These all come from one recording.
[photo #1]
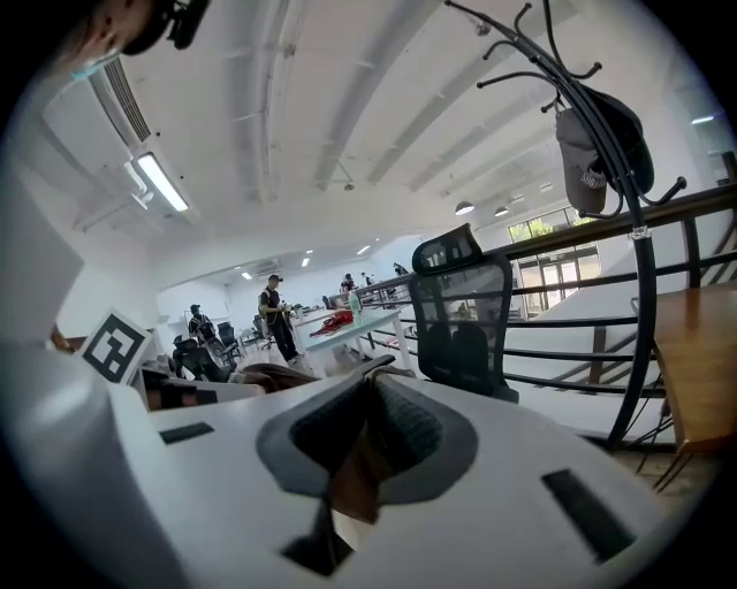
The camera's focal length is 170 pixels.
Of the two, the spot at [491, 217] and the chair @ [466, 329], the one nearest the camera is the chair @ [466, 329].
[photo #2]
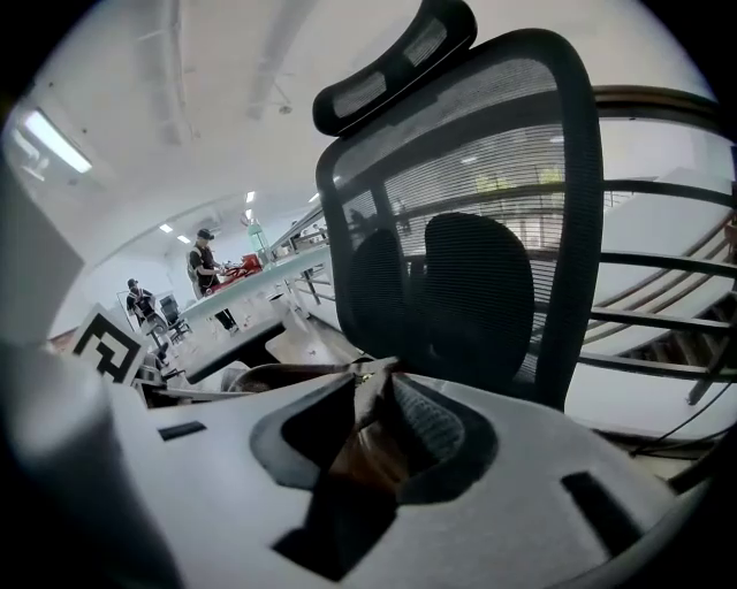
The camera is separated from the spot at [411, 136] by 0.2 m.
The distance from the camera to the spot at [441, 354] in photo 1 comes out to 0.7 m.
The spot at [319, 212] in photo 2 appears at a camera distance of 1.0 m.
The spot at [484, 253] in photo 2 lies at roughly 0.2 m from the camera.
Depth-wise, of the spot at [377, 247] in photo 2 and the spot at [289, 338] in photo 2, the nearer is the spot at [377, 247] in photo 2.
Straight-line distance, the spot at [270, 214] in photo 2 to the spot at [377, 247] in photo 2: 5.0 m.
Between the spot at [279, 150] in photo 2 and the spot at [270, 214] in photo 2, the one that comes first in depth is the spot at [279, 150] in photo 2.
